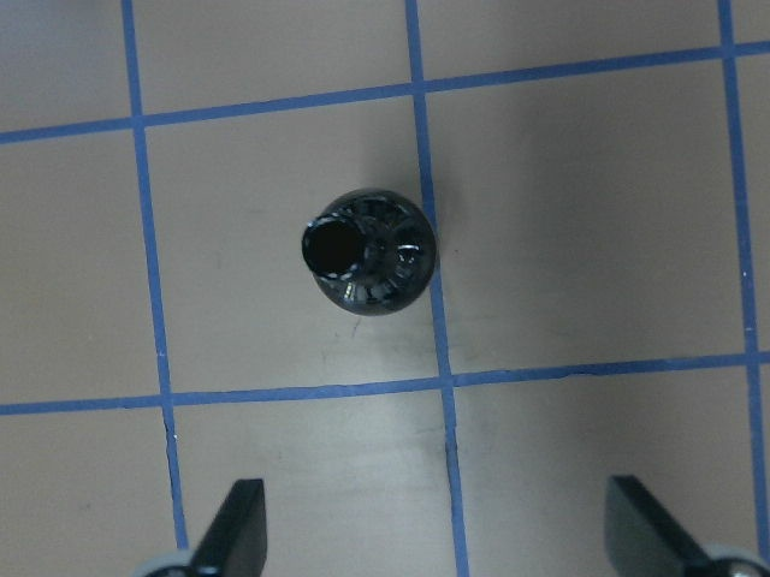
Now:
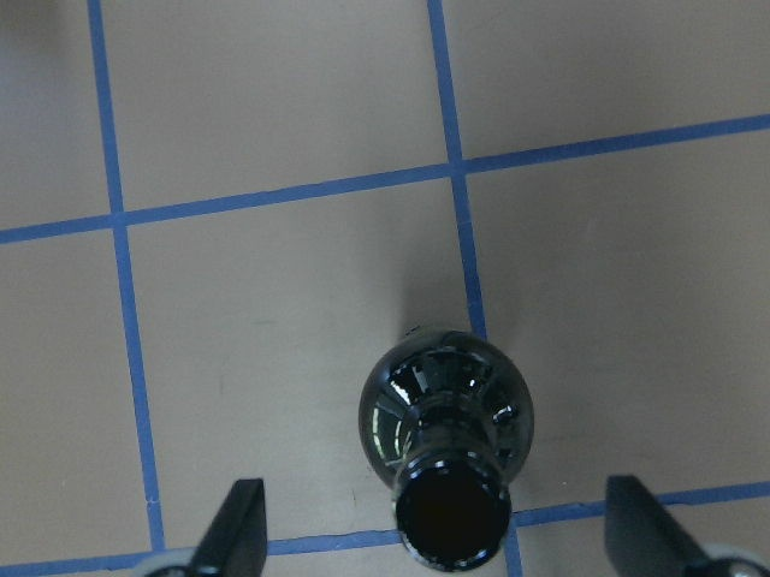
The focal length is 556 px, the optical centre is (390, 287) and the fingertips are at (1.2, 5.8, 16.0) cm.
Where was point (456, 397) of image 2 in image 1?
[377, 222]
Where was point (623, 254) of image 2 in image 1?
[553, 166]
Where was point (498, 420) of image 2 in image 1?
[402, 249]
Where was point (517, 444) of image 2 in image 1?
[419, 273]
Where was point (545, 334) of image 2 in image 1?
[484, 231]
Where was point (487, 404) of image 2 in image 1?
[399, 238]
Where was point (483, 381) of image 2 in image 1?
[399, 223]
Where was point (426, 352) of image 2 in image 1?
[362, 198]
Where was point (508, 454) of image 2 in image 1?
[409, 278]
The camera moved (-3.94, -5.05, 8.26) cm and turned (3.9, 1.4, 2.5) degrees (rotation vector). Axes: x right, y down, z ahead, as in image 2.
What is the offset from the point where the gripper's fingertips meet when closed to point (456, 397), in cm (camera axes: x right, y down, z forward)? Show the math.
Same point in image 1: (377, 222)
Lens distortion: small
With the camera's turn undone = (377, 222) rotated by (-3.9, -1.4, -2.5) degrees = (362, 261)
Disparity in y = 261 - 397 = -136 px
Pixels from centre = 261 - 287 = -26 px
Depth = (focal length · move down - pixels from centre · move ahead) / disparity = (556 · (-5.05) - (-26) · 8.26) / (-136) = (-2807.8 - (-214.76)) / (-136) = -2593.04 / (-136) = 19.1 cm
Right of the camera = (x - centre x) · depth / focal length = (456 - 390) · 19.1 / 556 = 2.3 cm
Down from the camera = (y - centre y) · depth / focal length = (397 - 287) · 19.1 / 556 = 3.8 cm
Offset = (right, down, depth) - fingertips = (2.3, 3.8, 19.1) - (1.2, 5.8, 16.0) = (1.1, -2.0, 3.1) cm
Between the fingers? no
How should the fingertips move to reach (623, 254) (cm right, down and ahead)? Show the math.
Same point in image 1: (553, 166)
Lens distortion: small
With the camera's turn undone = (553, 166) rotated by (-3.9, -1.4, -2.5) degrees = (532, 199)
Disparity in x = 532 - 623 = -91 px
Pixels from centre = 532 - 390 = 142 px
Depth = (focal length · move right - pixels from centre · move ahead) / disparity = (556 · (-3.94) - 142 · 8.26) / (-91) = (-2190.64 - 1172.92) / (-91) = -3363.56 / (-91) = 37.0 cm
Right of the camera = (x - centre x) · depth / focal length = (623 - 390) · 37.0 / 556 = 15.5 cm
Down from the camera = (y - centre y) · depth / focal length = (254 - 287) · 37.0 / 556 = -2.2 cm
Offset = (right, down, depth) - fingertips = (15.5, -2.2, 37.0) - (1.2, 5.8, 16.0) = (14.3, -8.0, 21.0) cm
Between the fingers? no
